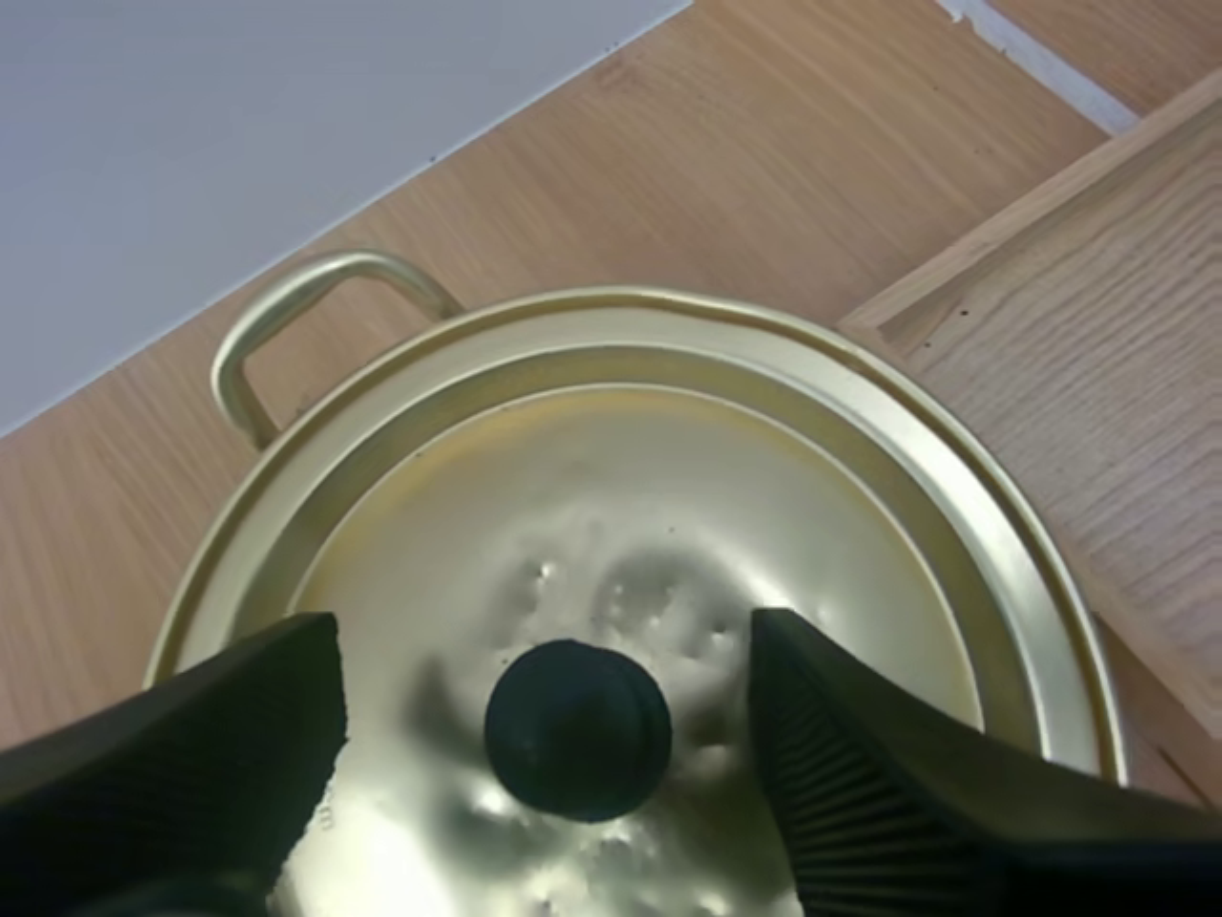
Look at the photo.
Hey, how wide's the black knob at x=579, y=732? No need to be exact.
0.03m

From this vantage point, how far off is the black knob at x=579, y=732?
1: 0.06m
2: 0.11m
2: 0.11m

